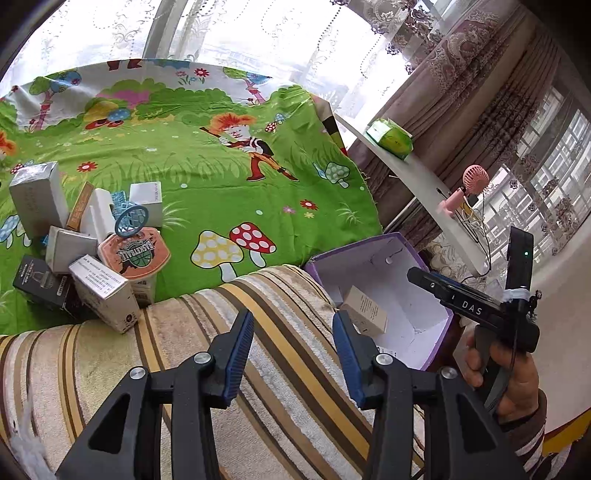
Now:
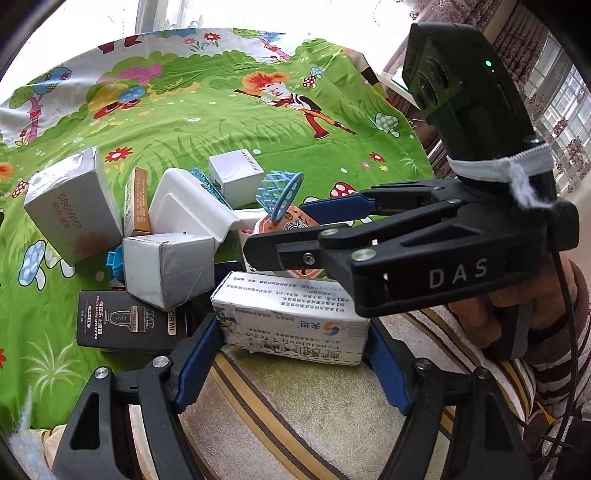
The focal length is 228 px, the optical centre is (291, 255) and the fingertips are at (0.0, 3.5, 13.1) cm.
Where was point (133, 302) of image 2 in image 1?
[47, 269]
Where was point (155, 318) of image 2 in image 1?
[54, 282]
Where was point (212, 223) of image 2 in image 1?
[101, 231]
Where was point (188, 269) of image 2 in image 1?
[70, 253]
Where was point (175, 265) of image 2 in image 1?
[62, 248]
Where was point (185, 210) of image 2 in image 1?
[93, 219]
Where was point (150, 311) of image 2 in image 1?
[53, 277]
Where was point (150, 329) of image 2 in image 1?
[49, 288]
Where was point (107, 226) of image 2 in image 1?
[54, 218]
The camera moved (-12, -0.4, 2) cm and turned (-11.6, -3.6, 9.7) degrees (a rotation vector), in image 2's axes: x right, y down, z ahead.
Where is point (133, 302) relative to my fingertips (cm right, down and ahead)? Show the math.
Match in image 1: (47, 269)
Lens distortion: too large to triangulate
Depth ~ 11.5 cm
Right of the camera ~ -9.8 cm
Down from the camera ~ 3.0 cm
From the fingertips = (right, down, depth) - fingertips = (-9.8, 3.0, 11.5) - (0.0, 3.5, 13.1) = (-9.8, -0.5, -1.6) cm
Between the fingers? no
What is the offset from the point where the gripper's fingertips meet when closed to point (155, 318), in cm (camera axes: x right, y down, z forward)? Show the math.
Match in image 1: (54, 282)
Lens distortion: too large to triangulate
Depth ~ 11.6 cm
Right of the camera ~ -8.2 cm
Down from the camera ~ 3.8 cm
From the fingertips = (right, down, depth) - fingertips = (-8.2, 3.8, 11.6) - (0.0, 3.5, 13.1) = (-8.2, 0.3, -1.5) cm
Between the fingers? no
